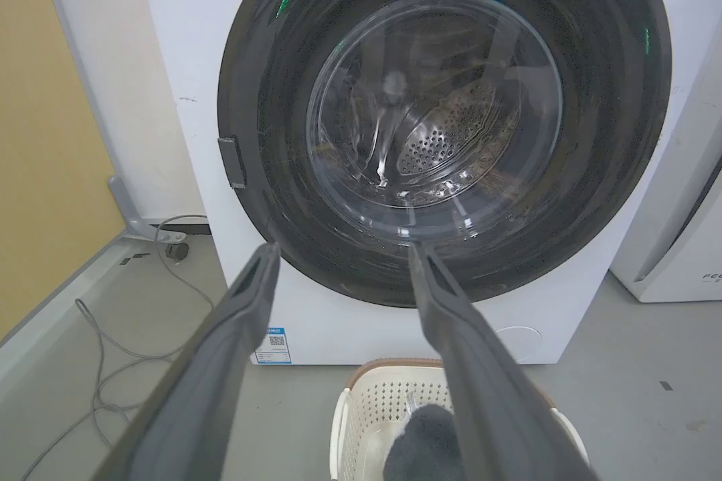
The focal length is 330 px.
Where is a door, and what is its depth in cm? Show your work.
Location: (595, 167)
Endpoints: (221, 153), (651, 153)
Span in the image = 651 - 221 = 430 px
Real span ≈ 48.1 cm
Distance from the camera = focal length × real span / span in the image = 330 × 48.1 / 430 = 36.9 cm
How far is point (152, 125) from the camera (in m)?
0.92
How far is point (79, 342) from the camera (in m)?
0.77
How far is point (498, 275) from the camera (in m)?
0.45
